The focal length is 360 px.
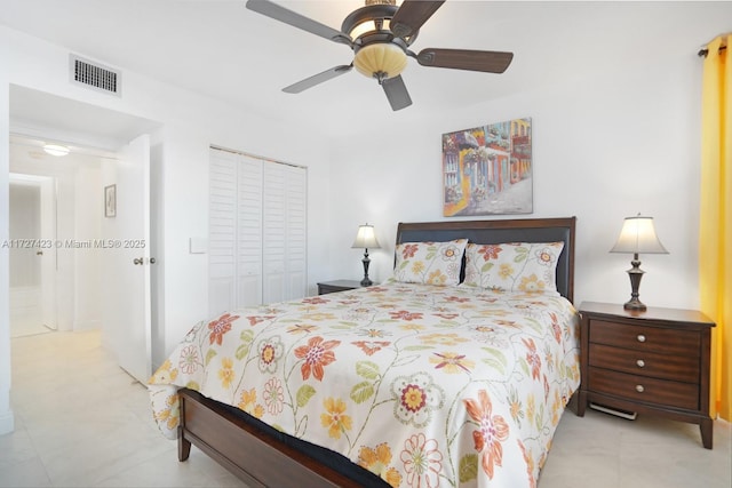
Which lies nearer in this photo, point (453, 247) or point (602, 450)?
point (602, 450)

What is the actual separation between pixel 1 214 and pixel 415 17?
2.58m

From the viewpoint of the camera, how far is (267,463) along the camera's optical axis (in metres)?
1.39

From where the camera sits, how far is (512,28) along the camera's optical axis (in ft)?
6.98

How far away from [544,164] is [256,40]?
2.40 meters

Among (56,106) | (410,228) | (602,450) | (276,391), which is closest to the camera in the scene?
(276,391)

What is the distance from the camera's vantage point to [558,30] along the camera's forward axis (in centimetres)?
215

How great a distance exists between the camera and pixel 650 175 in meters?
2.55

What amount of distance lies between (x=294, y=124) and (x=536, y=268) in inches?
113

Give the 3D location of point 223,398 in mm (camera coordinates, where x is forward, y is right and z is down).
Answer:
(1590, -633, 686)

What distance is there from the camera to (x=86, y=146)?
3.08 m

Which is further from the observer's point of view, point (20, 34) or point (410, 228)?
point (410, 228)

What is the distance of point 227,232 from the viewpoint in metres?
3.41

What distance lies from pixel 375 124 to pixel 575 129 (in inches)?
76.9

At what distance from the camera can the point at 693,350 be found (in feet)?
6.51

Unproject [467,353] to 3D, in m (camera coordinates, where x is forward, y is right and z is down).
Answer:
(1.22, 0.34, 0.37)

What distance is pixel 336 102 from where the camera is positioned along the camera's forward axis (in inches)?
130

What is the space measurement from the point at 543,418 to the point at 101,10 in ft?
9.93

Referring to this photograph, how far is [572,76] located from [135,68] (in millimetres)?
3294

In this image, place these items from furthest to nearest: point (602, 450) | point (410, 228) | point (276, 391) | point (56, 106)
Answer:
point (410, 228) → point (56, 106) → point (602, 450) → point (276, 391)

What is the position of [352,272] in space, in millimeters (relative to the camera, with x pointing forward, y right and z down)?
(4285, -158, 342)

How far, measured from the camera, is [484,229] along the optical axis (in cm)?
316

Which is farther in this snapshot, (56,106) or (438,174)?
(438,174)
